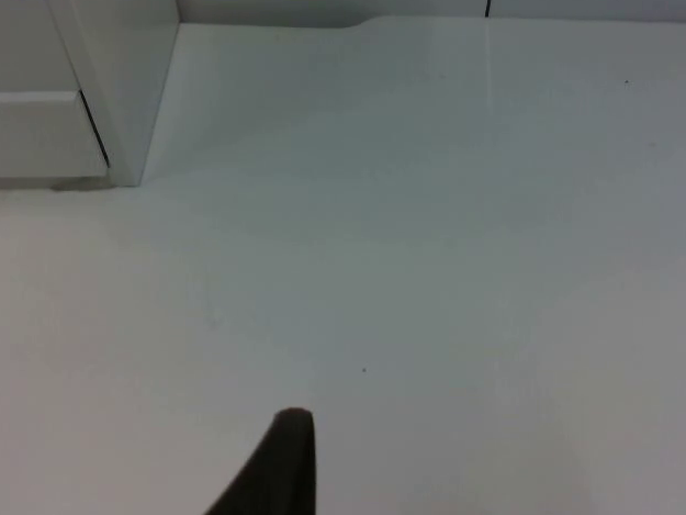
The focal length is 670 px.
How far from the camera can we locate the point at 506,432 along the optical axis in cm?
41.6

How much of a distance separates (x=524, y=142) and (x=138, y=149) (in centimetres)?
32.9

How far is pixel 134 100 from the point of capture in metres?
0.55

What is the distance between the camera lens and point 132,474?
1.319ft

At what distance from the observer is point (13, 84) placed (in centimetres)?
47.3

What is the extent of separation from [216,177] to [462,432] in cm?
29.5

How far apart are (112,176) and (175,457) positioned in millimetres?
250

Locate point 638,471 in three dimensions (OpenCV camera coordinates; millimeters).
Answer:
(176, 128, 399)

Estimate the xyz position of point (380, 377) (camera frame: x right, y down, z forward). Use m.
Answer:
(0.025, 0.080, 0.442)

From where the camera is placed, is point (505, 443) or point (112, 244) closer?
point (505, 443)

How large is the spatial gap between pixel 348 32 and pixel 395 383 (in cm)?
41.3

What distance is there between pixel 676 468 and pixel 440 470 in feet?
0.46

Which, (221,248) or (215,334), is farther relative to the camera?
(221,248)

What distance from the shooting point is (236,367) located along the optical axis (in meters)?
0.45

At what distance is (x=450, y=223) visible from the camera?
530 millimetres

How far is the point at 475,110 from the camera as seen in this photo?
619 mm

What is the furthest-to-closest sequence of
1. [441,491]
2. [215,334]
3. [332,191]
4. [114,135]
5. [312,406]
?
[332,191] > [114,135] > [215,334] > [312,406] > [441,491]

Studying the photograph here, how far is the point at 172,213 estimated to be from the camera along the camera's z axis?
542 millimetres

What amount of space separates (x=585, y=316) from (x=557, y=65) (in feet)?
0.98

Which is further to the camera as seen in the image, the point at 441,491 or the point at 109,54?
the point at 109,54

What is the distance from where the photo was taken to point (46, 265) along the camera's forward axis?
20.01 inches

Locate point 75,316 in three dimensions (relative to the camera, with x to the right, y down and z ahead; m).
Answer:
(-0.190, 0.042, 0.478)

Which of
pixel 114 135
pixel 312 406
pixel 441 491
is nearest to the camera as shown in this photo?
pixel 441 491
